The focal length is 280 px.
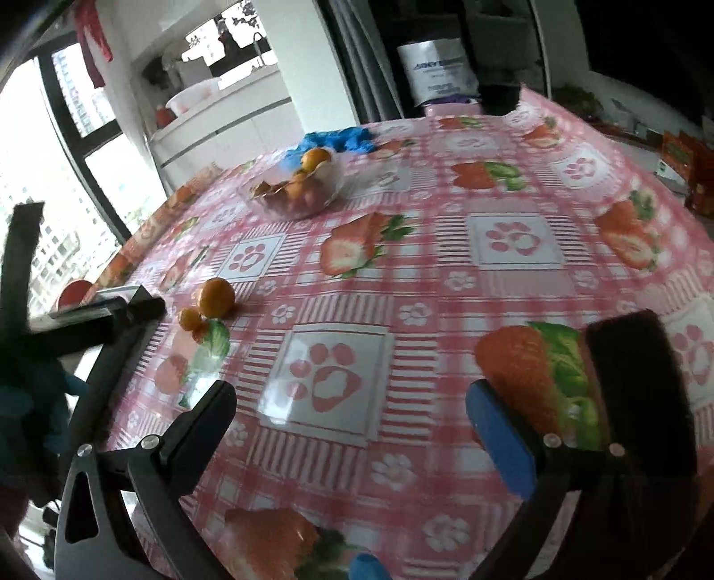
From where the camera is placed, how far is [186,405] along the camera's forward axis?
0.167 metres

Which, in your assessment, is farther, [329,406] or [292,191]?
[292,191]

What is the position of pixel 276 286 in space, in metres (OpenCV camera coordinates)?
(-0.061, -0.016, 0.224)

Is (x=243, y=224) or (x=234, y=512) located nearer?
(x=234, y=512)

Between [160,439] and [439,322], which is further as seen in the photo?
[439,322]

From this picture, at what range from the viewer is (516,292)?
0.499ft

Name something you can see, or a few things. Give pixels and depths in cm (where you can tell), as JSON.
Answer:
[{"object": "bowl", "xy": [295, 188], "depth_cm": 25.1}, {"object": "dark block", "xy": [638, 388]}]

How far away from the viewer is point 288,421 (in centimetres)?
14.1

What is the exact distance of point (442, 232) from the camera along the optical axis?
0.683 ft

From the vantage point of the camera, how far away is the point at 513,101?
3.330ft

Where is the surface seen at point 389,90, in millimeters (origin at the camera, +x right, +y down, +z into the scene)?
(167, -907, 892)

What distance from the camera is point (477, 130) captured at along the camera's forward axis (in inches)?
14.16

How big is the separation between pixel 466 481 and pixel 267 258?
0.243 m

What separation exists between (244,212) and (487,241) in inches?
12.79

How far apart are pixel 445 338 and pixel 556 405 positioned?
75mm

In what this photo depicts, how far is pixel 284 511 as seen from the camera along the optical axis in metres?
0.106

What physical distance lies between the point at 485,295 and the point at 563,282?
0.200 ft

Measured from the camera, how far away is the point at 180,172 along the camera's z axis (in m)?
1.431
